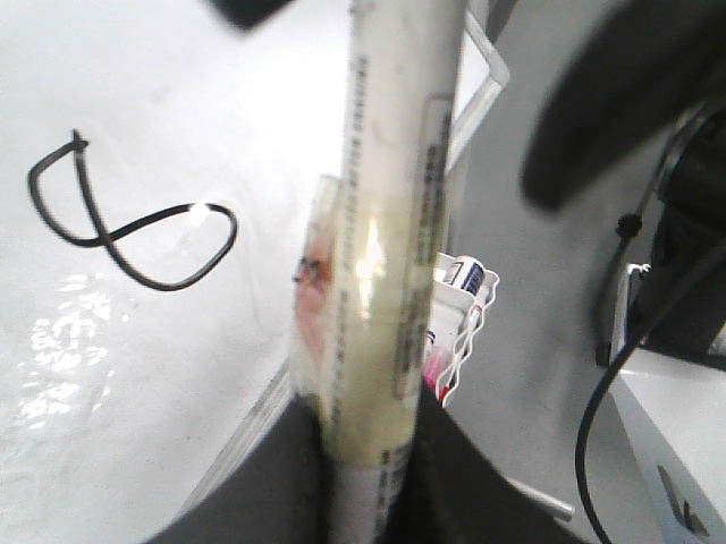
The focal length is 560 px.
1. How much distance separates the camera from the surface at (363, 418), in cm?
8.3
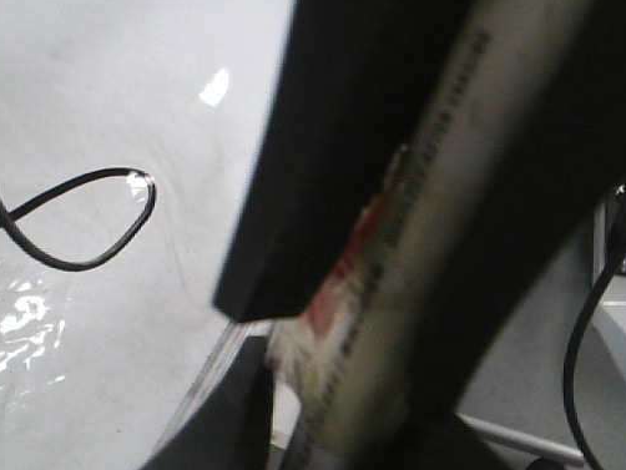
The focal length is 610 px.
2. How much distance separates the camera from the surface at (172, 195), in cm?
28.1
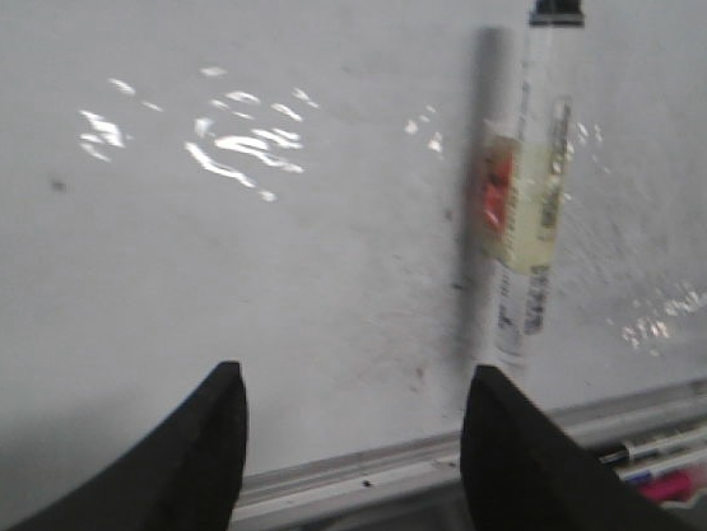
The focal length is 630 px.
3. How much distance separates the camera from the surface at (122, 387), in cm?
17.3
